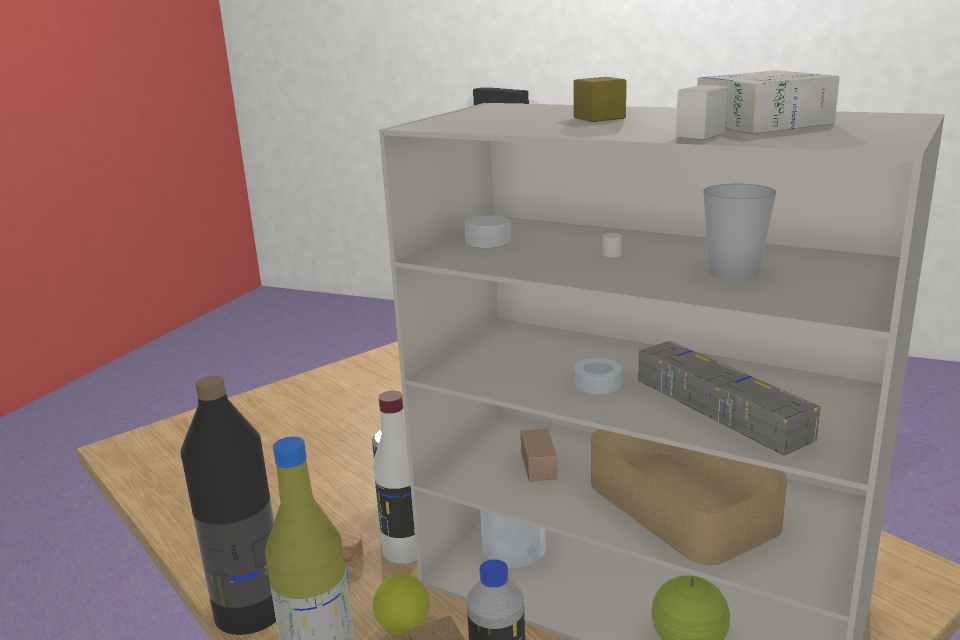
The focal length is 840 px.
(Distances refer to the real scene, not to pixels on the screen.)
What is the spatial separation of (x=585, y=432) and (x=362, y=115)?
10.997 feet

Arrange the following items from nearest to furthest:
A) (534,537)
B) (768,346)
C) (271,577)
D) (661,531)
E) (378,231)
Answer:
(271,577) < (661,531) < (768,346) < (534,537) < (378,231)

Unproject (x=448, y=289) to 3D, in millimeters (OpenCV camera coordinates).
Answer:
(-38, -37, 1006)

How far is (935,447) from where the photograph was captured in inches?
111.74

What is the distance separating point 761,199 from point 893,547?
0.592 meters

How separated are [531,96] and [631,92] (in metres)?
0.459

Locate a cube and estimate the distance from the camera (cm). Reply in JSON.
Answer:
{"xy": [599, 99], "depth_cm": 82.9}

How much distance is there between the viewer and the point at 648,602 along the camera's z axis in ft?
3.287

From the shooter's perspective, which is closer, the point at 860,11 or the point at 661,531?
the point at 661,531

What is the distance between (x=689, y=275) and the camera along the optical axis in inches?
32.15

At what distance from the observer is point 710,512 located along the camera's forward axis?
2.697 ft

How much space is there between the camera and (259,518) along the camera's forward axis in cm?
95.6

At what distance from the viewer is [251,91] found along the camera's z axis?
437.8 cm

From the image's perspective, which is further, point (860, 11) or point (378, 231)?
point (378, 231)

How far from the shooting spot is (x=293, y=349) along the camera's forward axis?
12.813 ft

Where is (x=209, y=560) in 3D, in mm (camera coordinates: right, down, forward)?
(-310, 276, 959)

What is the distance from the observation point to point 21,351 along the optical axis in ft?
11.259

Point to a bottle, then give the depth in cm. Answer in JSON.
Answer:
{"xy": [394, 482], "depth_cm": 105.6}

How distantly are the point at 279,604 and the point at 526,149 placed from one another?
0.583 m
